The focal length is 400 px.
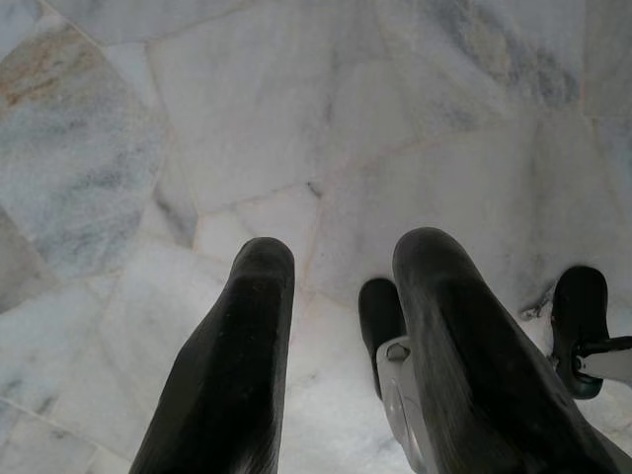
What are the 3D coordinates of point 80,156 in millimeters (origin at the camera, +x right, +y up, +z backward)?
(-404, 140, -684)

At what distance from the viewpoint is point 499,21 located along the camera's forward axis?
2.040ft

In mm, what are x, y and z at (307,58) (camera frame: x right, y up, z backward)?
(-18, 290, -651)

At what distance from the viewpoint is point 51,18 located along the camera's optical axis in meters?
0.69

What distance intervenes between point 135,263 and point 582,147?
28.63 inches

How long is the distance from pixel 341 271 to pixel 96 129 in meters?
0.47

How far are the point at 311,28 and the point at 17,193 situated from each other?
572 millimetres

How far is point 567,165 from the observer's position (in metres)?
0.61

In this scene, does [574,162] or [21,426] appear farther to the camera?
[21,426]

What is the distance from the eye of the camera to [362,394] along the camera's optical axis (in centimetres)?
64.0

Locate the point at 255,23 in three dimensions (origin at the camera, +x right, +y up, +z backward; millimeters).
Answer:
(-104, 352, -658)

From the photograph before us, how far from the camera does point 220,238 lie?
66.3cm

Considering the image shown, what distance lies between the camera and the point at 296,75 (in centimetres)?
65.3

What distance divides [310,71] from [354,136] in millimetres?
128

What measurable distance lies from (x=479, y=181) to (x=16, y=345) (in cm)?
81.8

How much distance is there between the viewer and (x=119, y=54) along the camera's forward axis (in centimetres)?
67.6

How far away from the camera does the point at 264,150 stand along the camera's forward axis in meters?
0.66

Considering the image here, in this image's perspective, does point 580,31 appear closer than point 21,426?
Yes

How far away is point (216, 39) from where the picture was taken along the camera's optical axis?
663 millimetres

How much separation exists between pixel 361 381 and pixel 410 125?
1.342 feet
